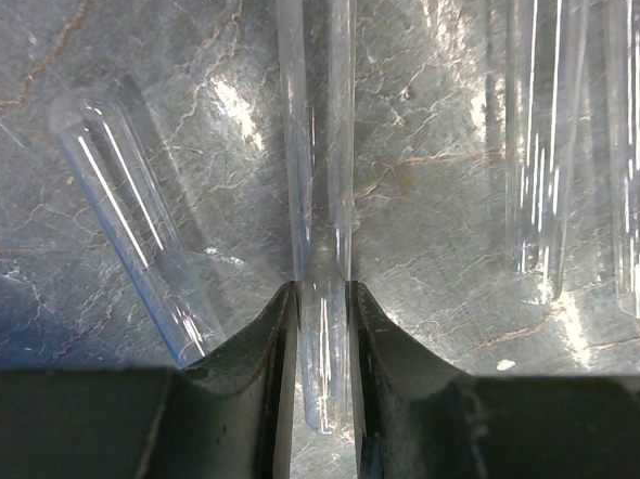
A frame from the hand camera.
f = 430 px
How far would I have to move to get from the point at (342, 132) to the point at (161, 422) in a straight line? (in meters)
about 0.105 m
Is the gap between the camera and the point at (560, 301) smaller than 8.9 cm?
no
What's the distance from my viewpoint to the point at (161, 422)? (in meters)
about 0.032 m
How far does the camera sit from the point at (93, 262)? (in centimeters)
about 15.3 cm
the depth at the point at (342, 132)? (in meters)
about 0.125 m
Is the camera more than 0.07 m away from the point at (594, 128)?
yes
